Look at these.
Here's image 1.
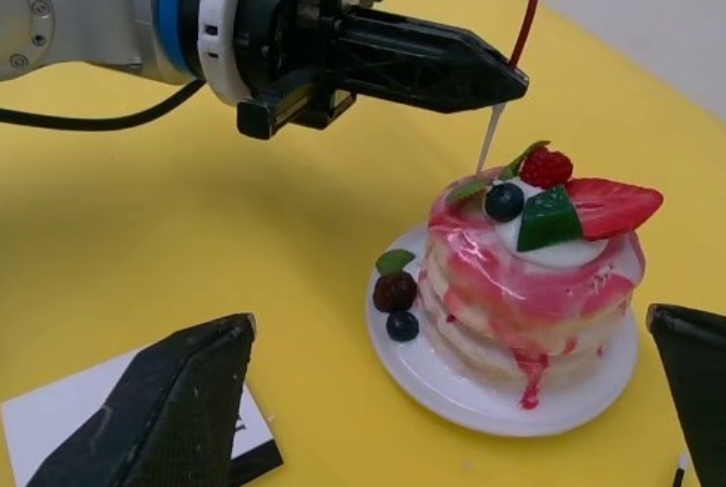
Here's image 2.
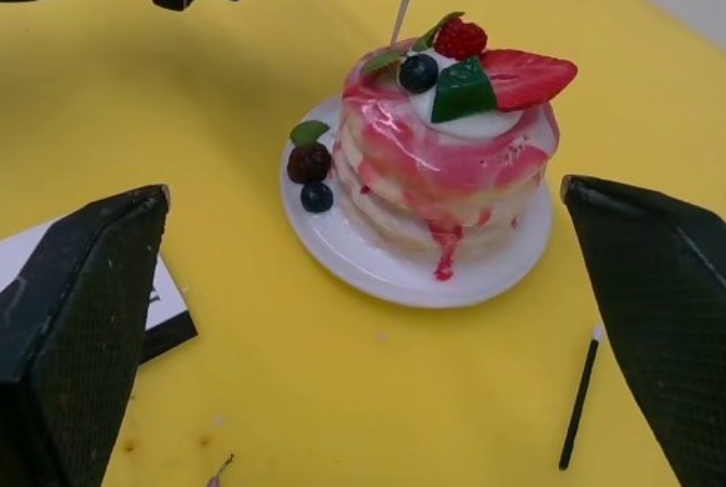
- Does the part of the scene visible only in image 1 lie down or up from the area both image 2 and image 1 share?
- up
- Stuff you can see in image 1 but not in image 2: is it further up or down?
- up
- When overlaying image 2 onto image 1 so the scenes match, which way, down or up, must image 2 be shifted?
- down
